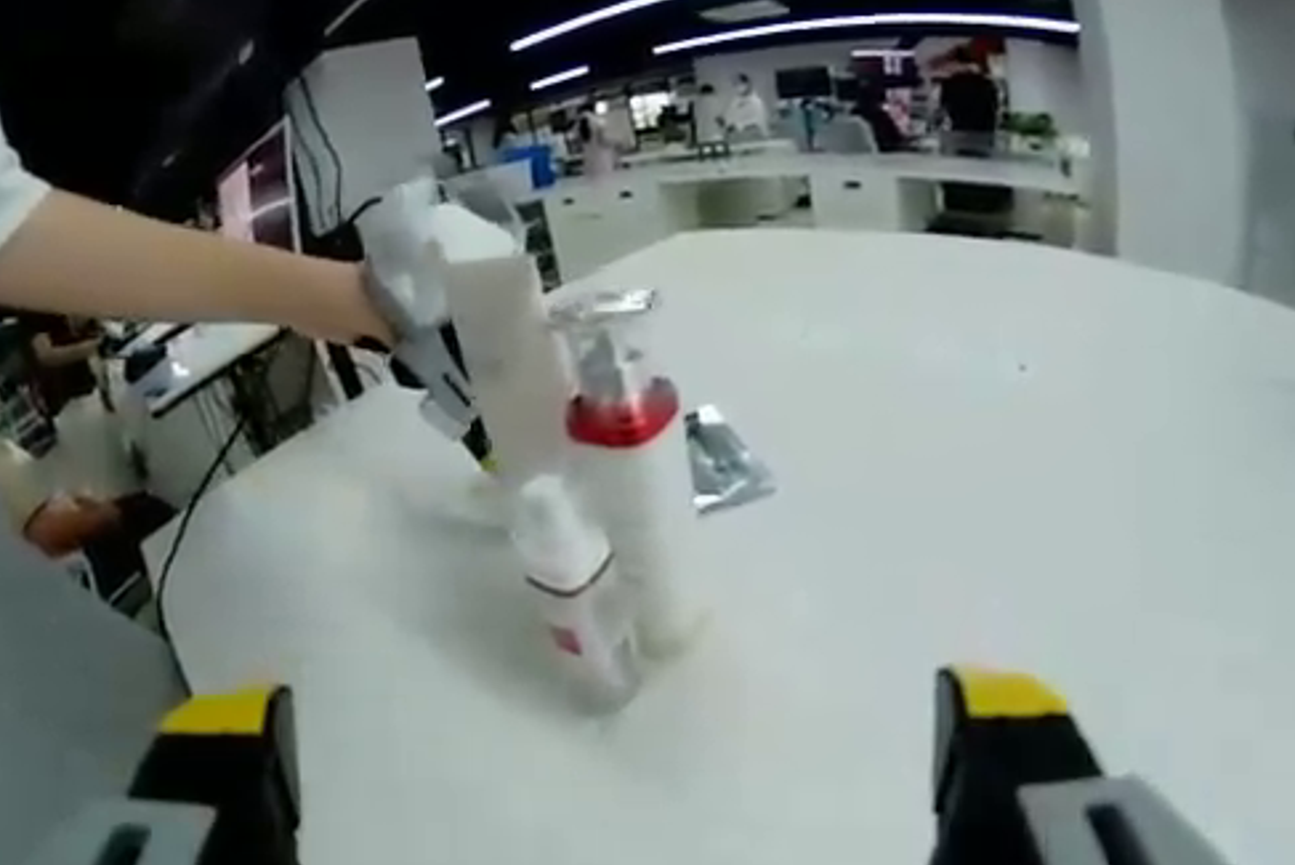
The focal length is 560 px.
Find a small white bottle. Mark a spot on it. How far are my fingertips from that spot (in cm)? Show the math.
Where the fingertips would meet: pixel (660, 663), depth ≈ 12.8 cm
Small white bottle: pixel (575, 584), depth ≈ 19.5 cm
Forward = object depth - fingertip depth = 19.5 - 12.8 = 6.7 cm
Right of the fingertips ≈ -2.5 cm
Down from the fingertips ≈ -0.2 cm
Total distance = √(forward² + right² + down²) = √(6.7² + (-2.5)² + (-0.2)²) = 7.2 cm
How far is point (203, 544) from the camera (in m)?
0.42
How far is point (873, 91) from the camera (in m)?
3.59
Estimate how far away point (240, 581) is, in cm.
36.6
